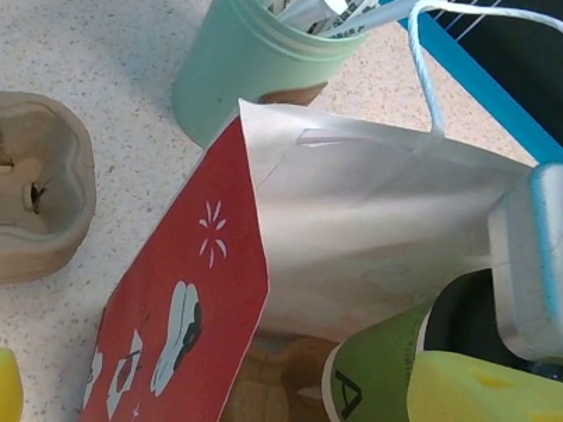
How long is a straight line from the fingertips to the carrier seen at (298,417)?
28.7 centimeters

